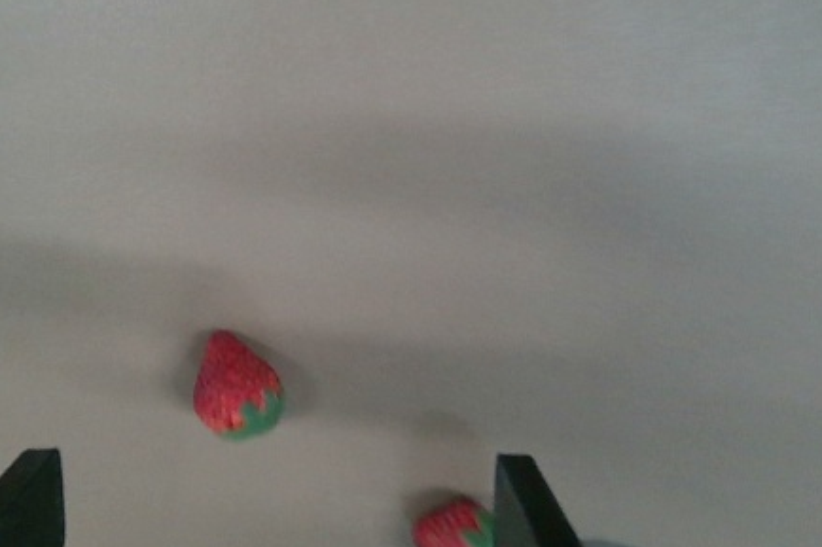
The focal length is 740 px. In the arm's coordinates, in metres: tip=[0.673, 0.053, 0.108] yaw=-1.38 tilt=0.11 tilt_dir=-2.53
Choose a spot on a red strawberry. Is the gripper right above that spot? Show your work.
Red strawberry: pixel (239, 390)
Spot straight below the gripper: (288, 304)
Offset right in the image ≈ -0.018 m
Offset up in the image ≈ -0.023 m
Image right, in the arm's axes = (cos(yaw), sin(yaw)) = (cos(-1.38), sin(-1.38)) = (0.190, -0.982)
Image up, in the arm's axes = (-sin(yaw), cos(yaw)) = (0.982, 0.190)
Move = offset right × image right + offset up × image up = -0.018 × (0.190, -0.982) + (-0.023) × (0.982, 0.190) = (-0.026, 0.013) m
Target = tip + move = (0.673, 0.053) + (-0.026, 0.013) = (0.647, 0.066) m
Length of the move = √((-0.026)² + 0.013²) = 0.029 m
Lined up (within 0.02 m)? 0.029 ≥ 0.02, so no
